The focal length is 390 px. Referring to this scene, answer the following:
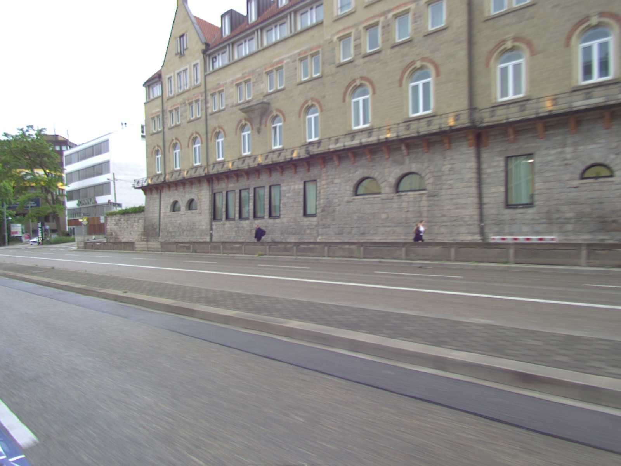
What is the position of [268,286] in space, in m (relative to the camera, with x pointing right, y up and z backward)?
(-1.17, -1.43, -10.66)

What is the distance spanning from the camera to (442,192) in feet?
63.8

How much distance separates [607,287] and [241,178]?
24.3 meters

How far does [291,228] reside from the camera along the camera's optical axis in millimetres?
26373

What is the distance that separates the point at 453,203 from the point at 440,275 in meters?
7.09

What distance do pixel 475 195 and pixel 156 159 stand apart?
101 feet

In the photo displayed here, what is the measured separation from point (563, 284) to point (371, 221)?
12100mm

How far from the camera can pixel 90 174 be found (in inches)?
2554

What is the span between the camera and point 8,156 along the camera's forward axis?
54.3 m

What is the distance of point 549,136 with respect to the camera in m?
17.3

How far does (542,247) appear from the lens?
1407 cm

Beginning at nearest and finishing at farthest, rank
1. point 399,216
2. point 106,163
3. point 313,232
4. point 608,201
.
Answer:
point 608,201
point 399,216
point 313,232
point 106,163

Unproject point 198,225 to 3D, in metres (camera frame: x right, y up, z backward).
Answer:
(-9.61, 0.60, -32.83)

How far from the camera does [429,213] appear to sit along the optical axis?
1981 cm

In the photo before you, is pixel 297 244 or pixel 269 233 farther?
pixel 269 233

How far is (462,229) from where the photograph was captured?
18.9m

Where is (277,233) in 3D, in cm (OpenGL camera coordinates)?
(-232, -2, -2710)

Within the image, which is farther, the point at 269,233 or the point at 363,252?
the point at 269,233

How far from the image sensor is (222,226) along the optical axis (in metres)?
31.0

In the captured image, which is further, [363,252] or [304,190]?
[304,190]

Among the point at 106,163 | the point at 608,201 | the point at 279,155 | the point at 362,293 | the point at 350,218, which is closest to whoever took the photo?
the point at 362,293

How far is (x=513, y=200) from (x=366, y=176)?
7434 millimetres

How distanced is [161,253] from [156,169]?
1197 cm
